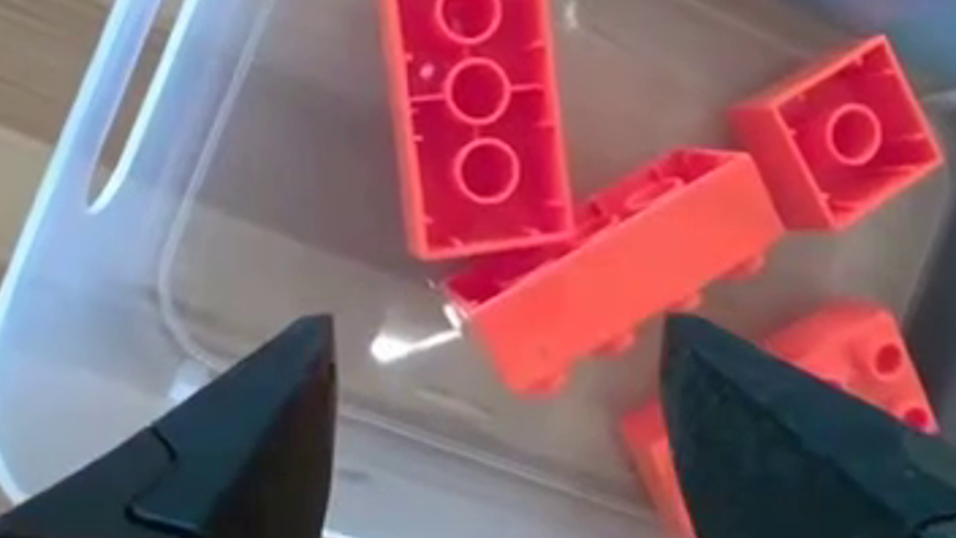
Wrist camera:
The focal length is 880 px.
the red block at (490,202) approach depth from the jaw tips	0.068 m
